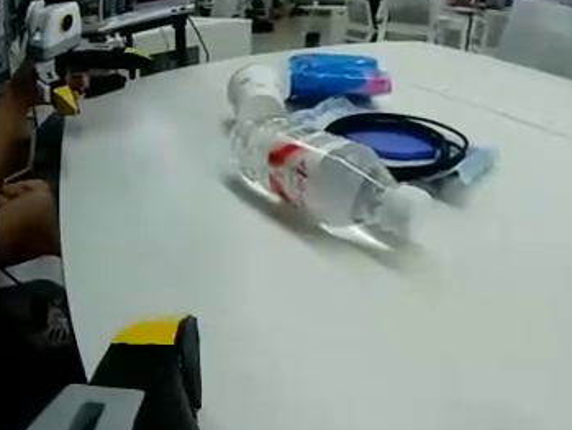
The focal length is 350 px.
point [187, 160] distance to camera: 352 millimeters
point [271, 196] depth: 288 millimeters
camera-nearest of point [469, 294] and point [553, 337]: point [553, 337]
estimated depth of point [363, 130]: 339 millimeters
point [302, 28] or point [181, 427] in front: point [181, 427]
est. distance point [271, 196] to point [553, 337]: 228 millimeters
